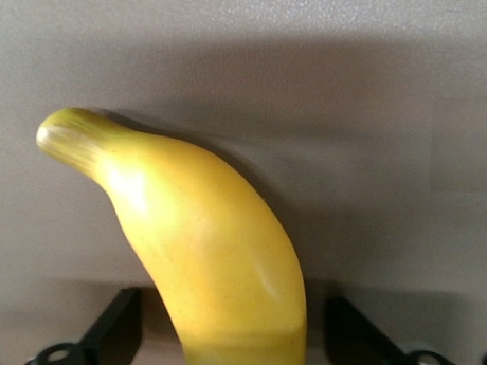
**Current distance from fingertips to the banana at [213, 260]?**
About 0.07 m from the banana.

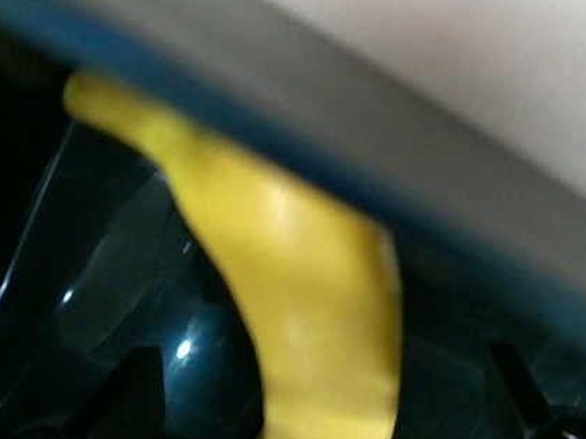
**Current distance from fingertips to the banana at [302, 287]?**
About 0.05 m from the banana at [302, 287].

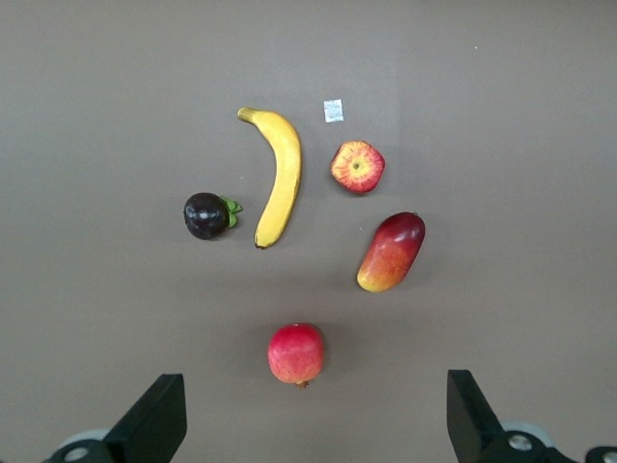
**Current distance from fingertips to the dark purple mangosteen?**
About 0.45 m from the dark purple mangosteen.

